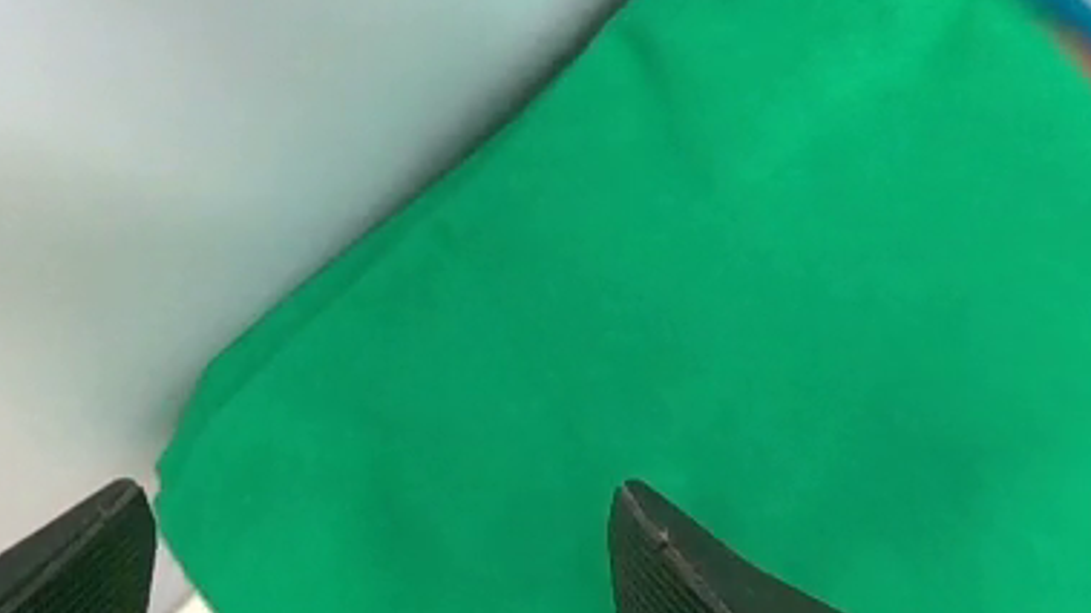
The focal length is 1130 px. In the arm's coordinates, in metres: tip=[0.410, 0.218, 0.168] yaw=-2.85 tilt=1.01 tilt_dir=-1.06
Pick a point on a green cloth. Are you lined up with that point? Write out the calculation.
Green cloth: pixel (821, 260)
Spot straight below the gripper: (534, 499)
Gap right in the picture: about 0.057 m
Gap up in the picture: about 0.045 m
Picture right, in the arm's axes = (cos(yaw), sin(yaw)) = (cos(-2.85), sin(-2.85)) = (-0.958, -0.287)
Picture up, in the arm's axes = (-sin(yaw), cos(yaw)) = (0.287, -0.958)
Move = gap right * picture right + gap up * picture up = 0.057 * (-0.958, -0.287) + 0.045 * (0.287, -0.958) = (-0.042, -0.059) m
New position = tip + move = (0.410, 0.218) + (-0.042, -0.059) = (0.368, 0.159) m
Distance to move = sqrt((-0.042)^2 + (-0.059)^2) = 0.072 m
Lined up (within 0.02 m)? 0.072 >= 0.02, so no
